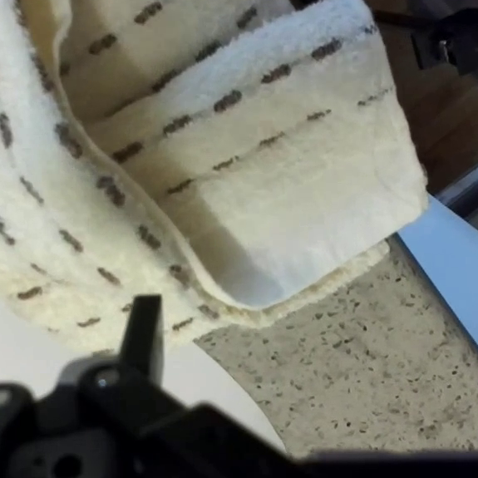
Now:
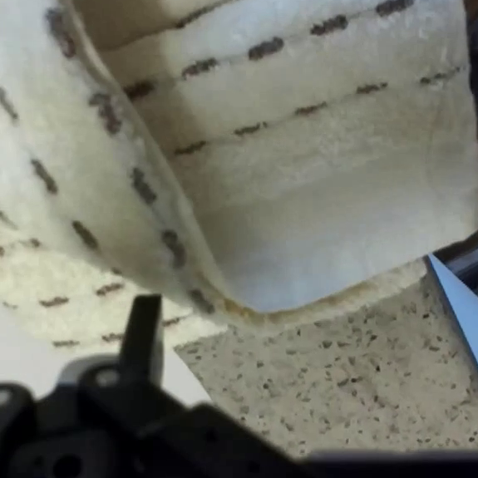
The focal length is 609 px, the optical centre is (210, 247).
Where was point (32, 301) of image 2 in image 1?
[71, 324]
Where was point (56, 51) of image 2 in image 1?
[67, 154]
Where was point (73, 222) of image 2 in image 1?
[98, 268]
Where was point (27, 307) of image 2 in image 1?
[67, 329]
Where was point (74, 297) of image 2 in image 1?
[104, 316]
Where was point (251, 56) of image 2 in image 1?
[216, 109]
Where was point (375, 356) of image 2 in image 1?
[361, 318]
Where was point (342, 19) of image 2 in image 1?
[286, 67]
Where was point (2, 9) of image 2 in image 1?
[18, 122]
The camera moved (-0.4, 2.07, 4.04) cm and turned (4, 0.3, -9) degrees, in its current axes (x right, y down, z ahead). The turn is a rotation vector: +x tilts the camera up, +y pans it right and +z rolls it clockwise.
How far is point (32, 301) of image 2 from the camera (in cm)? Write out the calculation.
Same point in image 1: (71, 324)
Lens distortion: small
Without the rotation = (71, 324) rotated by (-4, -0.3, 9) degrees = (52, 344)
Parallax in y = 344 - 301 = 43 px
Pixels from centre = 344 - 247 = 97 px
Depth = (focal length · move down - pixels from centre · move ahead) / parallax = (609 · 2.07 - 97 · 4.04) / 43 = (1260.63 - 391.88) / 43 = 868.75 / 43 = 20.2 cm
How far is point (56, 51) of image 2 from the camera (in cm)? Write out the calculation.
Same point in image 1: (67, 154)
Lens distortion: small
Without the rotation = (67, 154) rotated by (-4, -0.3, 9) degrees = (78, 176)
Parallax in y = 176 - 51 = 125 px
Pixels from centre = 176 - 247 = -71 px
Depth = (focal length · move down - pixels from centre · move ahead) / parallax = (609 · 2.07 - (-71) · 4.04) / 125 = (1260.63 - (-286.84)) / 125 = 1547.47 / 125 = 12.4 cm
